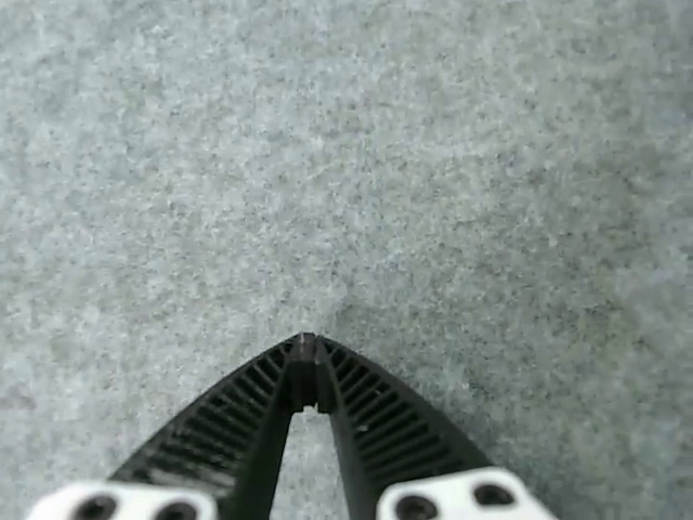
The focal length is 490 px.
I'm checking: point (361,41) further than 0.3 meters from the camera?
Answer: No.
From where the camera sits, does point (520,460) lie nearer than point (260,156)?
Answer: Yes.
What's the straight distance from point (52,384) over to point (520,460) in m? Just the number.
Answer: 0.138
Checking: how far is point (507,247) from my camera right now in m? Just the number.
Answer: 0.133
Quick sanity check: point (46,385) more than 0.075 meters out from the camera?
Answer: Yes.
